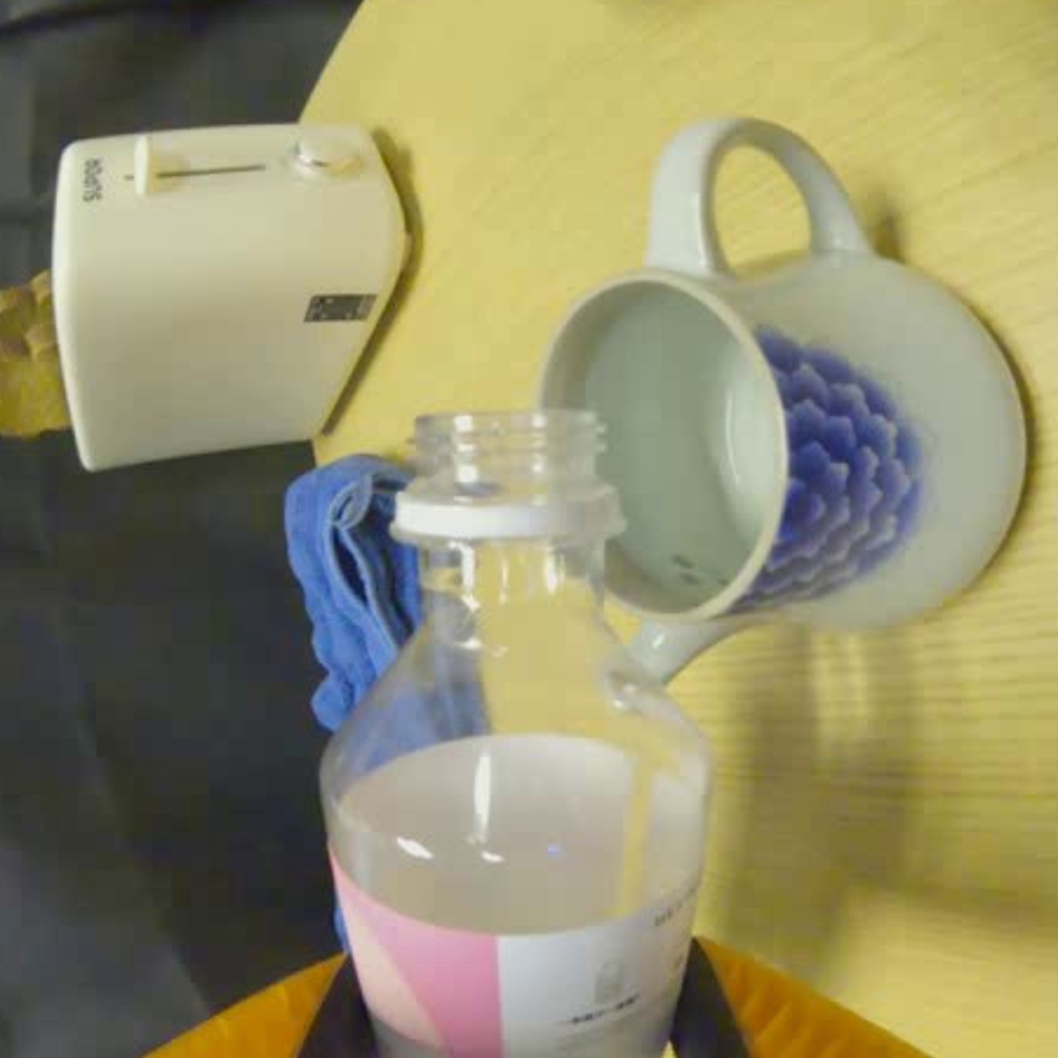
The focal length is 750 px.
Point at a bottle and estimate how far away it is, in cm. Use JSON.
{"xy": [516, 762], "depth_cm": 9.3}
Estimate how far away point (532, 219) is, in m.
0.253
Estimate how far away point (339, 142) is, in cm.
26.7
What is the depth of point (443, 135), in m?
0.279
